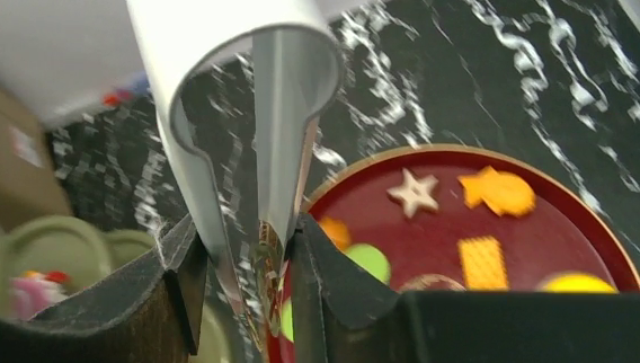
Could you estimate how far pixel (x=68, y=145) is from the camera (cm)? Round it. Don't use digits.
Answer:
sixty-two centimetres
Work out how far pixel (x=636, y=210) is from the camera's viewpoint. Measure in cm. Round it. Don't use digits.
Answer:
forty-three centimetres
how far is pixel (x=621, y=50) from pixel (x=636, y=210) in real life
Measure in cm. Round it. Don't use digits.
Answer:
sixteen centimetres
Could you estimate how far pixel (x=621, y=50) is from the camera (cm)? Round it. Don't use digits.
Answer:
forty-eight centimetres
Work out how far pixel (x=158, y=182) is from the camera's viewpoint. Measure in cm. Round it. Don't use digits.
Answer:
fifty-six centimetres
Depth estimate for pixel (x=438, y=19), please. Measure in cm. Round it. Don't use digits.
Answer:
fifty-five centimetres
